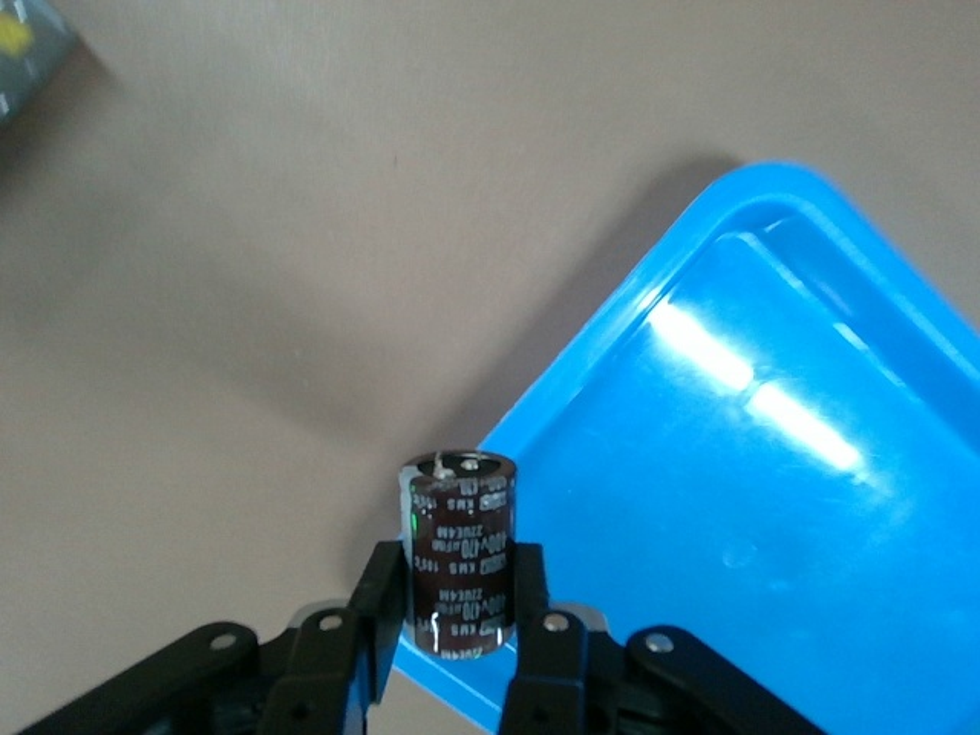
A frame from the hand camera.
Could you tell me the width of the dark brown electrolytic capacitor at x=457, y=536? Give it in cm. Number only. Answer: 2.6
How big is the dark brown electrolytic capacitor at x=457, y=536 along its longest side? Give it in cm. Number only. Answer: 5.1
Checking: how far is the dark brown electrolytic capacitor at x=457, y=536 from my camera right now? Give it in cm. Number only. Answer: 14.3
